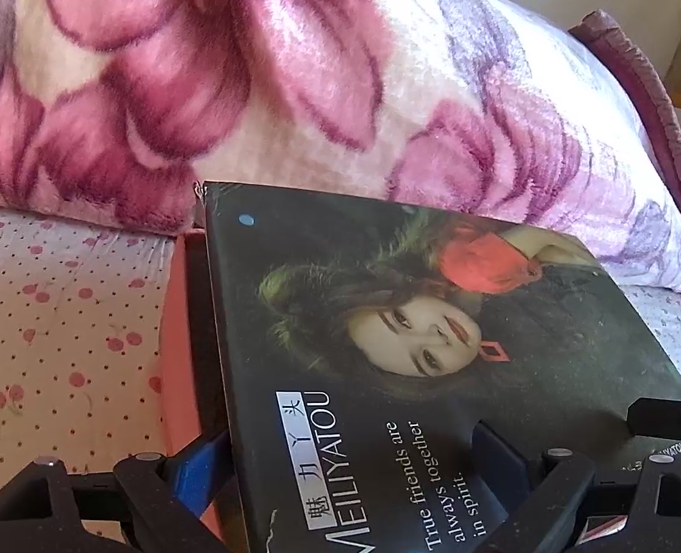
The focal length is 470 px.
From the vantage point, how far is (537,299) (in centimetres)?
20.8

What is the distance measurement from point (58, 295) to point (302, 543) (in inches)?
12.01

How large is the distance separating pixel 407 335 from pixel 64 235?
0.356 metres

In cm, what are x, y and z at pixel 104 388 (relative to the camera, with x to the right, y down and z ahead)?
(-15.4, 7.0, 27.0)

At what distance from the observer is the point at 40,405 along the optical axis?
0.793ft

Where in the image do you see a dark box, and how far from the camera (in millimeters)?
(421,339), 168 millimeters

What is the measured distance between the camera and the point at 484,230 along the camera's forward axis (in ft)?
0.787

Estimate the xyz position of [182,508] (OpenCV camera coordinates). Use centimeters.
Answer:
(-2.8, 4.0, 7.2)

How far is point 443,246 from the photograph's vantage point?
0.712 ft

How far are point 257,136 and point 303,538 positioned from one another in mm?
327

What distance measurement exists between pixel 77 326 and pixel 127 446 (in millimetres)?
107

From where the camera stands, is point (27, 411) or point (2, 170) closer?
point (27, 411)

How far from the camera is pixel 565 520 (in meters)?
0.067

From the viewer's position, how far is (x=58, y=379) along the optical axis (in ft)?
0.856

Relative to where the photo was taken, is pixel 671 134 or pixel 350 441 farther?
pixel 671 134

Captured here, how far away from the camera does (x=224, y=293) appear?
0.160 metres

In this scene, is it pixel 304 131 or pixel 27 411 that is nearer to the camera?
pixel 27 411

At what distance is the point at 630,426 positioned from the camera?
16.0 cm
